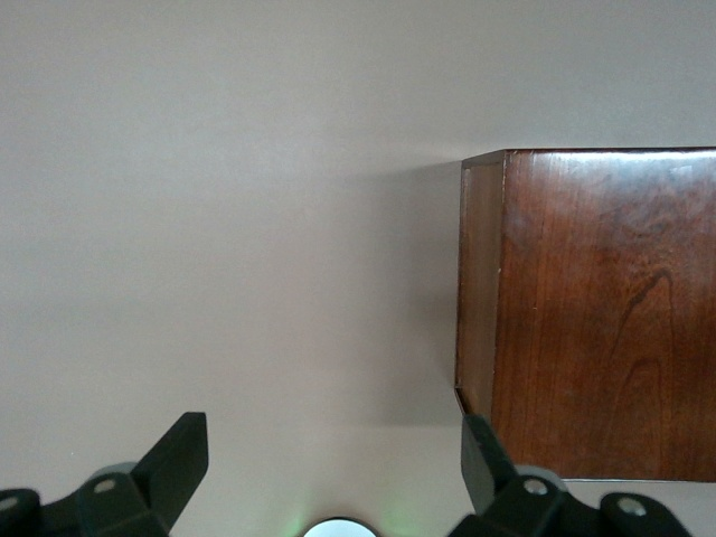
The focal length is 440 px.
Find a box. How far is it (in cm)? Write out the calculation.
Pixel: (604, 313)
Edge pixels: (585, 149), (585, 477)
Apparent size = 477 − 149 = 328 px
Actual size ≈ 33.7 cm
Distance from the camera = focal length × actual size ÷ apparent size = 440 × 33.7 ÷ 328 = 45.2 cm
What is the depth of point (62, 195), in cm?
63.1
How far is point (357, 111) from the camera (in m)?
0.592
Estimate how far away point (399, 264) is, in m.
0.632
